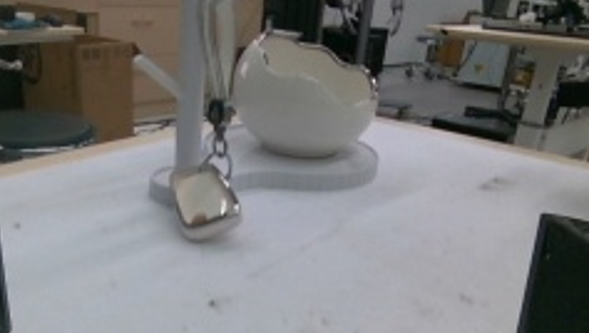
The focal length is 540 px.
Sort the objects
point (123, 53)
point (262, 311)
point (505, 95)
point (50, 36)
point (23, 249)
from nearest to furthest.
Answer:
1. point (262, 311)
2. point (23, 249)
3. point (50, 36)
4. point (123, 53)
5. point (505, 95)

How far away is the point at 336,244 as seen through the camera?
37.3 cm

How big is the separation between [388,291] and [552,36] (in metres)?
2.042

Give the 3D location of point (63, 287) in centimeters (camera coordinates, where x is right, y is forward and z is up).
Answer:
(-12.6, 27.6, -6.6)

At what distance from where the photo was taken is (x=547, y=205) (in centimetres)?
50.6

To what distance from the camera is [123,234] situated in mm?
344

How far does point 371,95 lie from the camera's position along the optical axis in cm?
53.7

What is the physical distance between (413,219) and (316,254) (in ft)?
0.364

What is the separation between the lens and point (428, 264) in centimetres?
36.1

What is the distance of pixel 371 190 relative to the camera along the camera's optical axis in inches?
19.31

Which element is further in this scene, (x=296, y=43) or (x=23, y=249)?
(x=296, y=43)

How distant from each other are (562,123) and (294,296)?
223.0cm

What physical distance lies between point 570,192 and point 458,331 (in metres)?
0.316

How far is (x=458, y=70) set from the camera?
5125 mm

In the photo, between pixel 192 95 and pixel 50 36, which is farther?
pixel 50 36

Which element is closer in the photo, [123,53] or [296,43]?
[296,43]

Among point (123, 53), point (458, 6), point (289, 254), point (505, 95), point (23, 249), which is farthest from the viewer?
point (458, 6)

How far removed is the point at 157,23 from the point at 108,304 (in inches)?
119.92

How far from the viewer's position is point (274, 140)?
1.621ft

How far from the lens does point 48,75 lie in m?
2.213

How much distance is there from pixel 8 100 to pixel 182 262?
2228 mm

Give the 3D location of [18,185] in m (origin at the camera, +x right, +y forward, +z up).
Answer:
(-0.221, 0.404, -0.014)

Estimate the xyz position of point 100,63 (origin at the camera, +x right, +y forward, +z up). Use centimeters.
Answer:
(-83.3, 225.3, 44.5)
